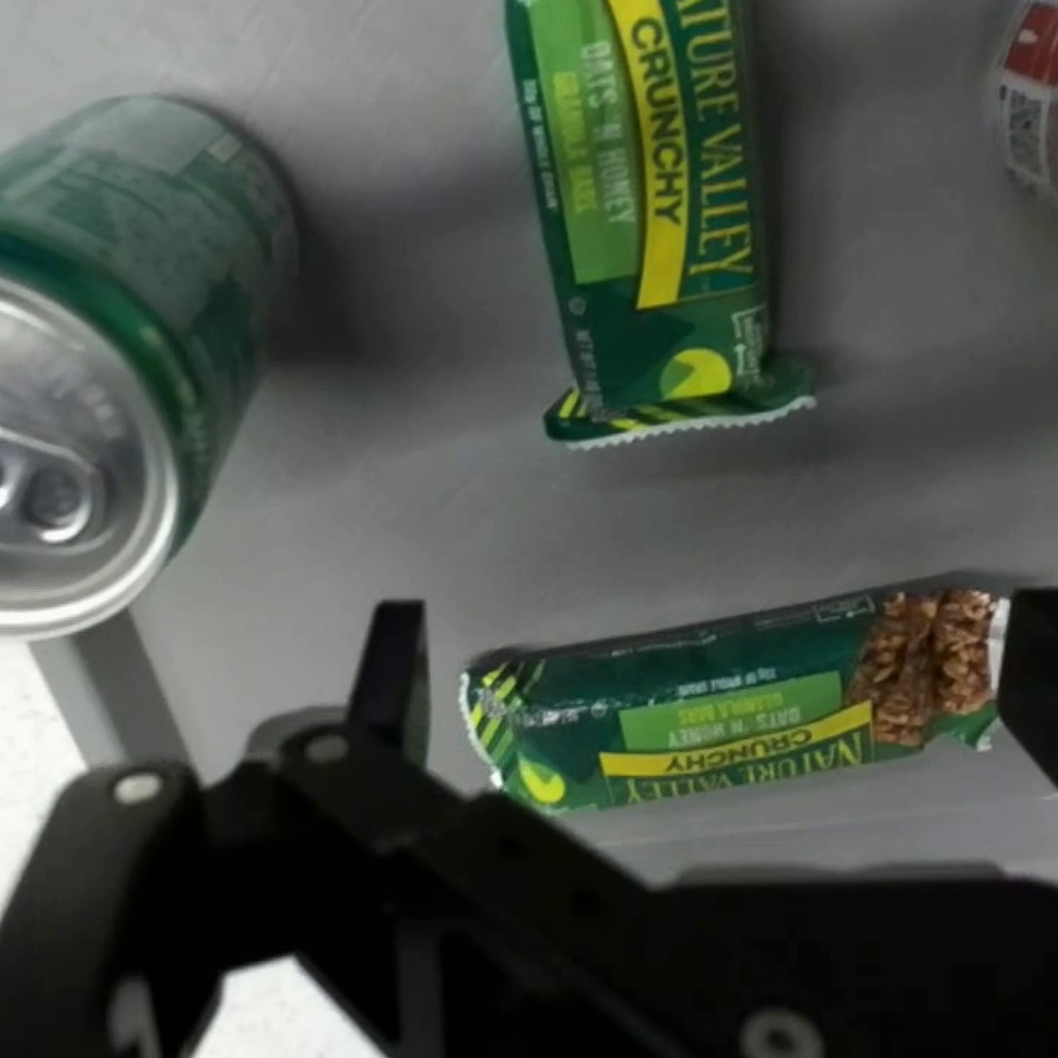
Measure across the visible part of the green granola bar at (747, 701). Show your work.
True span ≈ 4.3 cm
Opposite edges: (734, 617), (760, 782)
Span in the image = √((760 - 734)² + (782 - 617)²) = 167 px
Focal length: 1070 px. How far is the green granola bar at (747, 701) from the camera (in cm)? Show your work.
Depth = focal length × true span / span in the image = 1070 × 4.3 / 167 = 27.6 cm
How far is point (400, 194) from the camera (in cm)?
22.0
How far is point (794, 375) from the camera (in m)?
0.23
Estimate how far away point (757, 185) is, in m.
0.20
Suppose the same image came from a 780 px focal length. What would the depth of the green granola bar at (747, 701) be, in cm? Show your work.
Depth = focal length × true span / span in the image = 780 × 4.3 / 167 = 20.1 cm
